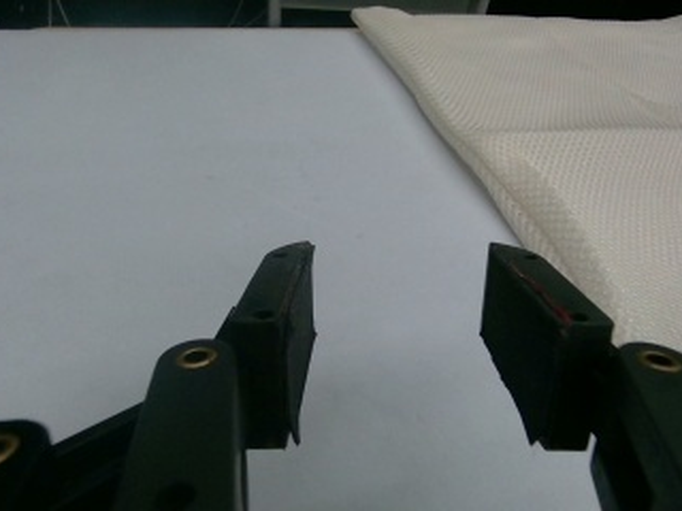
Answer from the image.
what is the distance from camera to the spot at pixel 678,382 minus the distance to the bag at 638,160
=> -197 millimeters
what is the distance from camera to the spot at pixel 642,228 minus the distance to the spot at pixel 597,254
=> 38 millimeters
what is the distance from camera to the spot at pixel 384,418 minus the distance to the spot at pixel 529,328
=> 76 millimeters
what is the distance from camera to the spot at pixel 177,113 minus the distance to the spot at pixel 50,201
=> 57 millimeters
